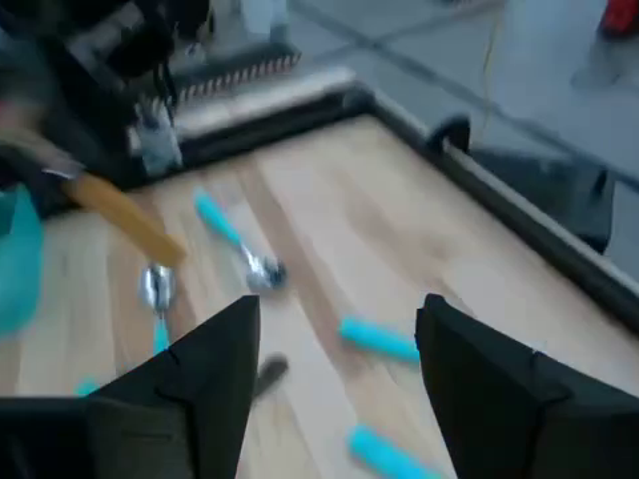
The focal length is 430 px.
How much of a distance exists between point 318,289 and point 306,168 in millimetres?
215

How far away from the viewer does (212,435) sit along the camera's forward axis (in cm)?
6.7

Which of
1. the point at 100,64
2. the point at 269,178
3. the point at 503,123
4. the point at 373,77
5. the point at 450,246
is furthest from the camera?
the point at 373,77

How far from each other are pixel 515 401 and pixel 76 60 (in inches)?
9.58

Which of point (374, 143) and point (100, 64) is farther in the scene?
point (374, 143)

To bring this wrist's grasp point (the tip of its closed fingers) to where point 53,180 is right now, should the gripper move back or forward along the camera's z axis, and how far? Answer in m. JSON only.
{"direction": "forward", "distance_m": 0.074}

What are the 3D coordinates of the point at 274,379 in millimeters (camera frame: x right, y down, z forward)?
(-37, 115, 352)

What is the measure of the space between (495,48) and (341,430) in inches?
127.60

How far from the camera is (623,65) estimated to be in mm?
2554

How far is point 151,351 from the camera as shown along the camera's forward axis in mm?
383

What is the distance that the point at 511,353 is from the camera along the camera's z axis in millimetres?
76

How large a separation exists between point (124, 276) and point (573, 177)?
0.88 m

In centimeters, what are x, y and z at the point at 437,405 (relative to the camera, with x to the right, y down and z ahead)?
(2.5, 3.5, 9.3)

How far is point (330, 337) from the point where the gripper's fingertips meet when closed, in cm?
27.7

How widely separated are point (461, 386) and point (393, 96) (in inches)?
107.98

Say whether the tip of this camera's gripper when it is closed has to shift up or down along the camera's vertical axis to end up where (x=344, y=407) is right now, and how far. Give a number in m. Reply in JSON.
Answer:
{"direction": "down", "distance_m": 0.110}

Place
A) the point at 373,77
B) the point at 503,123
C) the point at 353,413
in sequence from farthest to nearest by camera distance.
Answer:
the point at 373,77 → the point at 503,123 → the point at 353,413

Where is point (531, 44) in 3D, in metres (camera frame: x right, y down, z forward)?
(1.417, -1.307, 2.951)

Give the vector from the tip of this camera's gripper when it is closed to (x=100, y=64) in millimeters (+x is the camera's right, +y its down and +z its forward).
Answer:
(-123, -114, 117)

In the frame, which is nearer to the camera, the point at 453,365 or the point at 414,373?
the point at 453,365

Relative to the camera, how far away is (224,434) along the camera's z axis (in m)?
0.07

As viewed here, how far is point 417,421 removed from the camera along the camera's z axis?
1.047ft

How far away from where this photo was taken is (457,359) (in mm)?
83

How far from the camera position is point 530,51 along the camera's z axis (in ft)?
9.46

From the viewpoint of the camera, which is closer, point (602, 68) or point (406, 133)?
point (406, 133)

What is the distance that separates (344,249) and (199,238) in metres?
0.17

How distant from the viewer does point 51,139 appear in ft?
0.62
